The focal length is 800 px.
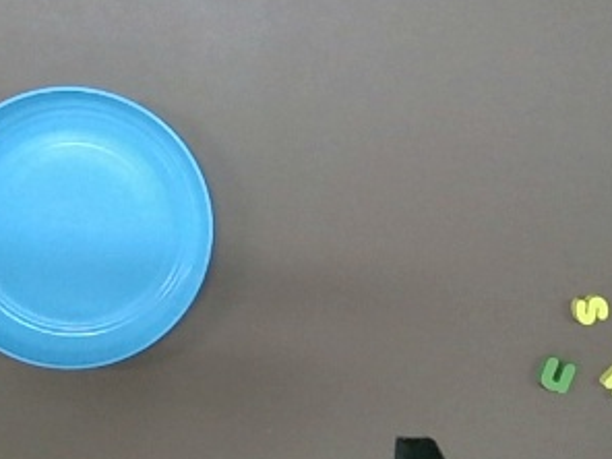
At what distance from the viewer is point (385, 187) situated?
1.961 feet

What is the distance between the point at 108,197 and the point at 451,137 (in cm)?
25.3

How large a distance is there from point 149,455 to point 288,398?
111 millimetres

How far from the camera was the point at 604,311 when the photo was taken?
637 millimetres

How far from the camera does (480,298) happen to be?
0.624m

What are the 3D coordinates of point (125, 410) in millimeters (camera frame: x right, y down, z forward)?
(-134, 133, 593)

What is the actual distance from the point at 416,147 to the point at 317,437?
22.8 cm

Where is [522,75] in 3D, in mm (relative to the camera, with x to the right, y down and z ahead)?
(157, -114, 601)

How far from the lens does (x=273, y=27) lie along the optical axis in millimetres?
565

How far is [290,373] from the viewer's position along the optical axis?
1.998 feet

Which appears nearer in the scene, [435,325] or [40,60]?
[40,60]

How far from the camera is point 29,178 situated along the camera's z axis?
549mm

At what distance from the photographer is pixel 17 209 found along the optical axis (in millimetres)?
551

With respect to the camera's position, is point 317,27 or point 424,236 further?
point 424,236

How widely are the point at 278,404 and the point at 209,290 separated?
0.100 m

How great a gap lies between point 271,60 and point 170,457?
302 mm

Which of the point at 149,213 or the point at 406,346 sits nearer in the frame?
the point at 149,213

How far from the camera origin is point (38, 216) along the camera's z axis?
554 millimetres

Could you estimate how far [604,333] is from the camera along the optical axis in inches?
25.37

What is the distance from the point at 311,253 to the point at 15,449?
0.856 ft

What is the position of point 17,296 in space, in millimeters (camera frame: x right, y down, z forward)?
(-206, 48, 560)
